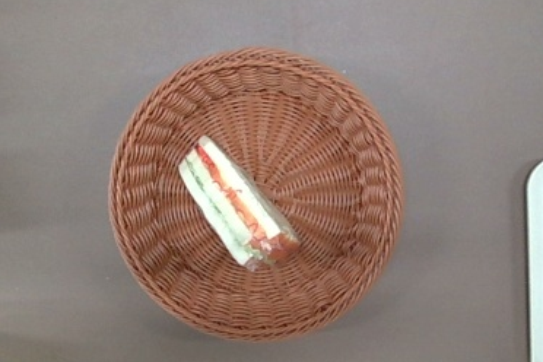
the basket span across (metres): 0.289
measured depth of the basket (metres): 0.580
d(the sandwich near (237, 203), the basket near (343, 127)) (metres): 0.146
measured depth of the sandwich (metres): 0.519
